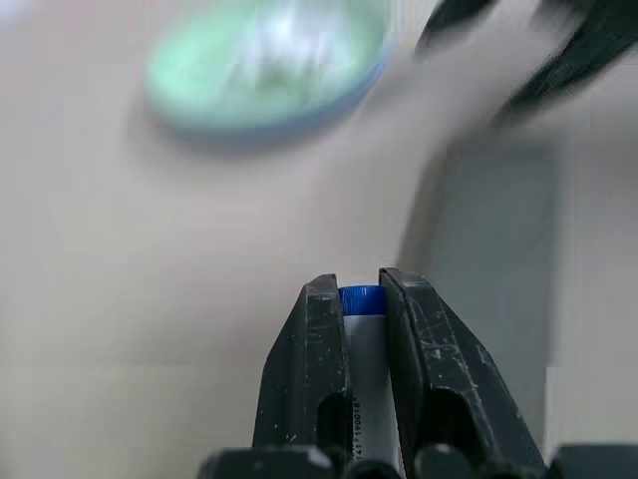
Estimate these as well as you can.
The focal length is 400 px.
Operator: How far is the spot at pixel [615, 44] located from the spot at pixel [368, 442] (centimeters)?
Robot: Roughly 18.2 cm in a straight line.
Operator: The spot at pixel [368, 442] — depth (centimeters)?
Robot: About 8.1 cm from the camera.
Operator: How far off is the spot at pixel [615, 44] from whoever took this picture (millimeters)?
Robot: It's roughly 158 mm from the lens.
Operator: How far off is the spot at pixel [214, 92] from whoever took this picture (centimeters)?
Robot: 30.1 cm.
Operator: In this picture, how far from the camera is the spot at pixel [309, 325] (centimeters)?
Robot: I'd say 7.2 cm.
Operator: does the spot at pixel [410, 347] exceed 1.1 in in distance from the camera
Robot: Yes.
